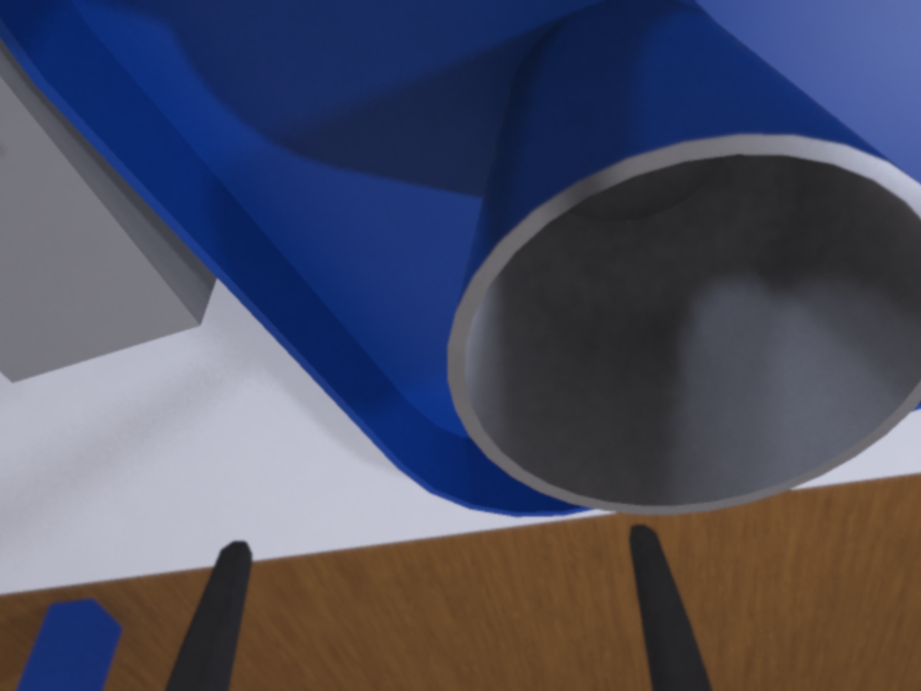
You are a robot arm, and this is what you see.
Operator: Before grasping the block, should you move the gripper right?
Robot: no
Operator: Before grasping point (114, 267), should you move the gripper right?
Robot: no
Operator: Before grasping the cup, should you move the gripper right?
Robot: yes
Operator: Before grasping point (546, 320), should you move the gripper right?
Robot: yes
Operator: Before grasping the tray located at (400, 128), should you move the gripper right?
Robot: no
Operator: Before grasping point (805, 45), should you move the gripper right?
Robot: yes
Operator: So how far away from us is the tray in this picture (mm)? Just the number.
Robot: 204
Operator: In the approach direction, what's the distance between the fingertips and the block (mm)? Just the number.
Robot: 82
